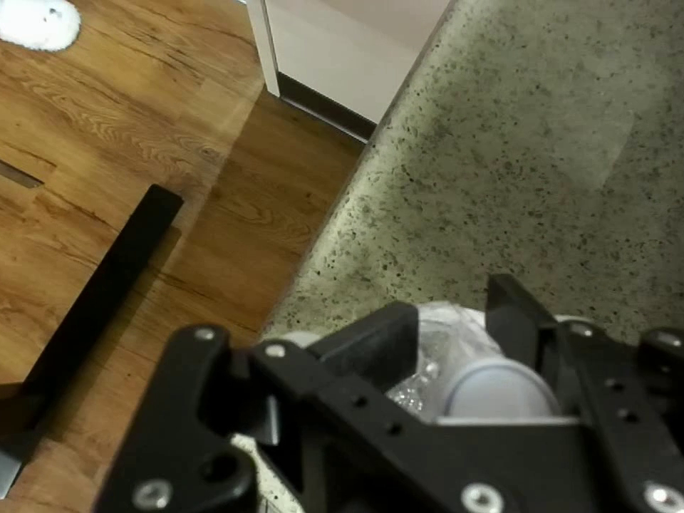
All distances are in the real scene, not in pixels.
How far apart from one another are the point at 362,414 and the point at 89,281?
3.717 ft

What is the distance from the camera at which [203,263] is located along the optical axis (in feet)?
3.84

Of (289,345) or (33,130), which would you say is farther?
(33,130)

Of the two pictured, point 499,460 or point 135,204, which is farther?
point 135,204

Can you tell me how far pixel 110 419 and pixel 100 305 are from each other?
0.793 feet

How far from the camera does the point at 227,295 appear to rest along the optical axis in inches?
45.59

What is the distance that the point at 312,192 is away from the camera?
120.3cm

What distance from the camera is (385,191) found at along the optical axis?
33.0 cm

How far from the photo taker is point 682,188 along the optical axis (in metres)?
0.33

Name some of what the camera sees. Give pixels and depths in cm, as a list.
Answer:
- bench (537, 163): 33.5 cm

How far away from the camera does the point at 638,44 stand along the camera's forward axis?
1.159 feet

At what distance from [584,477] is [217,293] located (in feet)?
3.67

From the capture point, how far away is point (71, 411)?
1.10m

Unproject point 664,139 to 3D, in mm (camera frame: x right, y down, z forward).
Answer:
(213, -77, 339)

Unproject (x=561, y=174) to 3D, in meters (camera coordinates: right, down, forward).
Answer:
(0.142, -0.053, 0.334)

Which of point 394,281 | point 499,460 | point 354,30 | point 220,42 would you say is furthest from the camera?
point 220,42

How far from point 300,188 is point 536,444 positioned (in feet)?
3.73

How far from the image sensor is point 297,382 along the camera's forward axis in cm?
10.8
